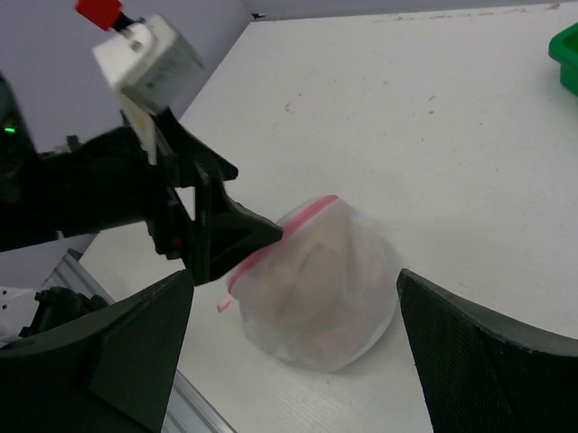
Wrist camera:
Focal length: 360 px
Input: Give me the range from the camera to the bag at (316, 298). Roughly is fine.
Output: About 339 millimetres from the camera.
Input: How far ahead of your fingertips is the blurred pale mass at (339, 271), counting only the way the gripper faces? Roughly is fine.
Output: Estimated 104 millimetres.
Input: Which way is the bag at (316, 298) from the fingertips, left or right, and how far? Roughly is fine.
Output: Just about 21 millimetres to the right.
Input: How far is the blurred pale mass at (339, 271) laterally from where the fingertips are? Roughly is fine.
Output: About 43 millimetres to the right.
